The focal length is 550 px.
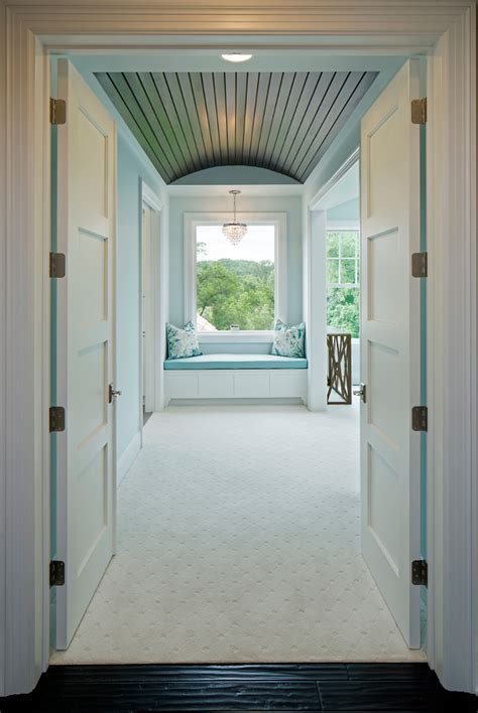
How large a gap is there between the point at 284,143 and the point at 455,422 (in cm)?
441

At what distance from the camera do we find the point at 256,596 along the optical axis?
7.84ft

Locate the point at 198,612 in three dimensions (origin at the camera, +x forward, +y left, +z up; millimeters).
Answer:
(2262, 169, -1059)

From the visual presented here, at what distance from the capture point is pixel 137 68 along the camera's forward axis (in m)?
2.91

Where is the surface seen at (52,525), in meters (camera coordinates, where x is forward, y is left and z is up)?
(2.03, 0.69, -0.62)

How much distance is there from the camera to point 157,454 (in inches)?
186

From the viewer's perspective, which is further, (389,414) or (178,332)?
(178,332)

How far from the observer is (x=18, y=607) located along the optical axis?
1.79m

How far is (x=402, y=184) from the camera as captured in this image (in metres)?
2.04

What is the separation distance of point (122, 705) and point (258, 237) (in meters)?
6.57

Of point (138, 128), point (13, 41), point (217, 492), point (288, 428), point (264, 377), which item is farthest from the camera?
point (264, 377)

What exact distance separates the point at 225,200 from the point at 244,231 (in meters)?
0.67

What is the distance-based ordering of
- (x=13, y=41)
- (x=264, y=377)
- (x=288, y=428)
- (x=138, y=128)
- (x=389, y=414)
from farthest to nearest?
(x=264, y=377) → (x=288, y=428) → (x=138, y=128) → (x=389, y=414) → (x=13, y=41)

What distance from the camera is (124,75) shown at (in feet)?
11.2

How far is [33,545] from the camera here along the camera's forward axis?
1.82 m

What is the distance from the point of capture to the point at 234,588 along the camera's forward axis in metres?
2.46

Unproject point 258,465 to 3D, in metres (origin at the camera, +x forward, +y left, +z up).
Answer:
(4.37, -0.16, -0.87)

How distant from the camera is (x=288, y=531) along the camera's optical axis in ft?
10.2

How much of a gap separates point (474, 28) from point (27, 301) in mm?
1693

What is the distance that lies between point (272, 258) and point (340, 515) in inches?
195

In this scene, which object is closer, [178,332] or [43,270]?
[43,270]

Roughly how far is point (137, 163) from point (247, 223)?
2946 millimetres

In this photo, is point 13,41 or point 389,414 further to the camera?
point 389,414
